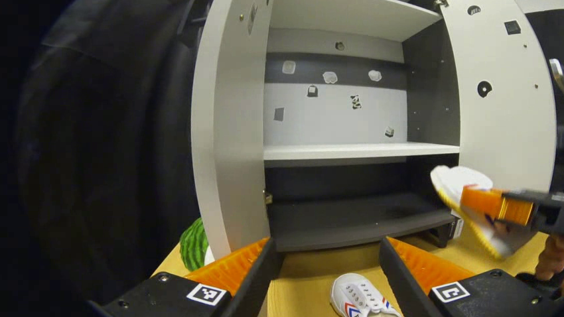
> For my depth test, please say which of the open shoe cabinet at [359, 227] and the surface at [319, 65] is the farther object.
surface at [319, 65]
> Now find how far the surface at [418, 58] is from the open shoe cabinet at [359, 227]. Answer in centimetres. A rough figure will do.
58
> Along the camera's viewing axis, how much farther is the surface at [418, 58] than the watermelon slice at [192, 245] (centimetres)? A rough figure will do.
8
> Which is farther from the spot the photo was taken from, the surface at [380, 214] or the surface at [286, 52]?
surface at [286, 52]
> Along the viewing direction, how far away is the surface at [391, 218] (centimetres)? A rough figure will do.
42
> Any idea how far the surface at [213, 50] is from the surface at [319, 65] (centimetres)? A rough figure will do.
56
> What's the distance from my viewpoint to the surface at [213, 50] (centimetres)? A rough figure will do.
11
